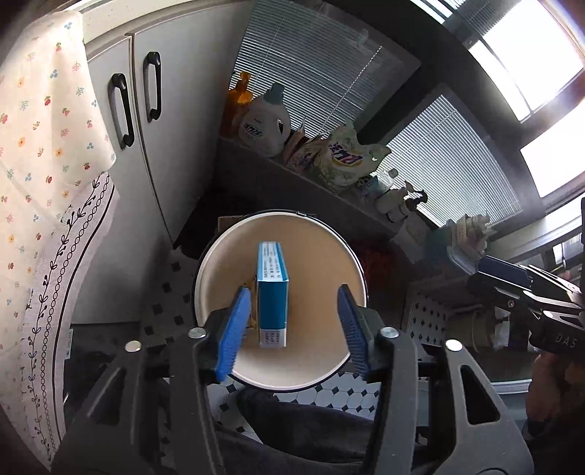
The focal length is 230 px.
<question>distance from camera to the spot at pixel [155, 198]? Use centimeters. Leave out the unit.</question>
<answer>44.5</answer>
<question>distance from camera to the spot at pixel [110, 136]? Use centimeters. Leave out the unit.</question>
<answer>19.8</answer>
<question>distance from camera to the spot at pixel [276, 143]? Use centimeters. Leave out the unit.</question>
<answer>68.1</answer>
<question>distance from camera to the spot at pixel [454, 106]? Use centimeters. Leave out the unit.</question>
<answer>45.4</answer>
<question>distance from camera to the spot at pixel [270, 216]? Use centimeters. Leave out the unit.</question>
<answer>30.2</answer>
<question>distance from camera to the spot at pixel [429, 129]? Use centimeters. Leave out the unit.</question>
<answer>56.2</answer>
